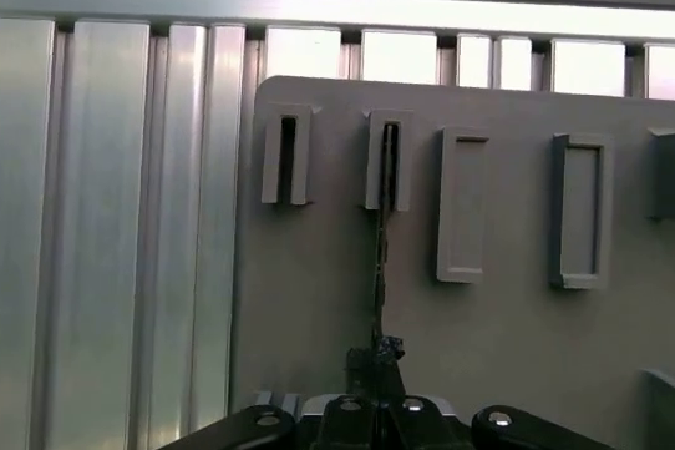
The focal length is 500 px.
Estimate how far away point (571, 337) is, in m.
0.19
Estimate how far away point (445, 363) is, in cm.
19.3
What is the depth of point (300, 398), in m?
0.19
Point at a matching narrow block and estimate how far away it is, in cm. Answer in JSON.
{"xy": [462, 172], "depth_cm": 18.7}
